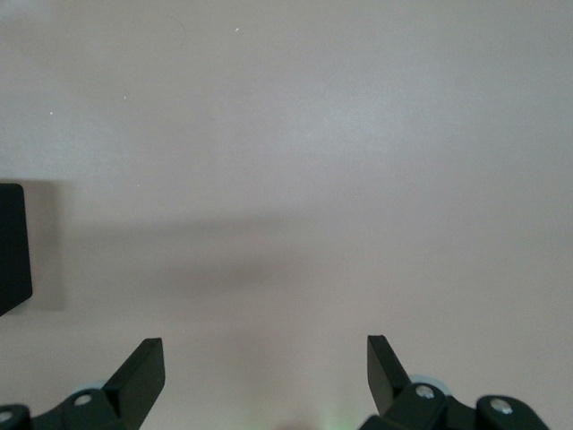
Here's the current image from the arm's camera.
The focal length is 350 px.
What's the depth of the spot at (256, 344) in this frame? 67.6 centimeters
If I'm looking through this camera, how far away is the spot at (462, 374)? 67.0 centimeters
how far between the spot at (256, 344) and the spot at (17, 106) 62.1 centimeters
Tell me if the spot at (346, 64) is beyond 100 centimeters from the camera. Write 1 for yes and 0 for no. 0
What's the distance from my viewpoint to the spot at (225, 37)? 58.8 centimeters
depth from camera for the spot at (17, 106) 61.8 centimeters
